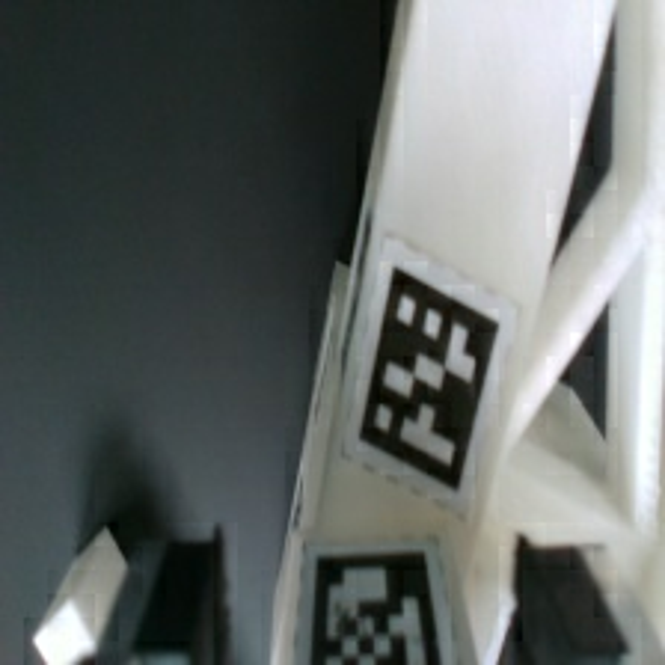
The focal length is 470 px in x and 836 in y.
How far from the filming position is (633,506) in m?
0.10

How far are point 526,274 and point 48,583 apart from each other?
222mm

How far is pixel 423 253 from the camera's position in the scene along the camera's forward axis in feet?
0.26

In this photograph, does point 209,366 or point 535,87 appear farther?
point 209,366

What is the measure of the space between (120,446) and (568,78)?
18.7cm

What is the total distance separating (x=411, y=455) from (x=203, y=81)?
12.4 centimetres

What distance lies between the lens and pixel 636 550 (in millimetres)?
97

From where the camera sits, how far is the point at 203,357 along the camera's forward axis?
192mm

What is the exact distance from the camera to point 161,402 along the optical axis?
0.644 feet

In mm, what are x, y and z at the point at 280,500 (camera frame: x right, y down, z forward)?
(-25, 42, 204)

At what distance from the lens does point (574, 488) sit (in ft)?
0.33

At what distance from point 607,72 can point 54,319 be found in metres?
0.22

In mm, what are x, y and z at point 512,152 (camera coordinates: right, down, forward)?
(29, -16, 77)

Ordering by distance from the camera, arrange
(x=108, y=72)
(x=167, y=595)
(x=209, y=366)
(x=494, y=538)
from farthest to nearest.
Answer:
(x=209, y=366) → (x=108, y=72) → (x=494, y=538) → (x=167, y=595)

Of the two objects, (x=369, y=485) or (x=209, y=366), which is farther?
(x=209, y=366)

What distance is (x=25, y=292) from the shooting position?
0.620 ft

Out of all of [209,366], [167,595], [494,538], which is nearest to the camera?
[167,595]

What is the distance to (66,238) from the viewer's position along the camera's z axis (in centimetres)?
18.4

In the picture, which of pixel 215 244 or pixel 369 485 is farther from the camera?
pixel 215 244

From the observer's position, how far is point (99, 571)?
194 millimetres

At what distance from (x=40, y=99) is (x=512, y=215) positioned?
17.4 centimetres

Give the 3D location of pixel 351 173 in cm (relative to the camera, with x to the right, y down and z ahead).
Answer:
(0.6, -3.3, 17.7)

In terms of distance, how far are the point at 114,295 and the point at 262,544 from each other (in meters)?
0.09
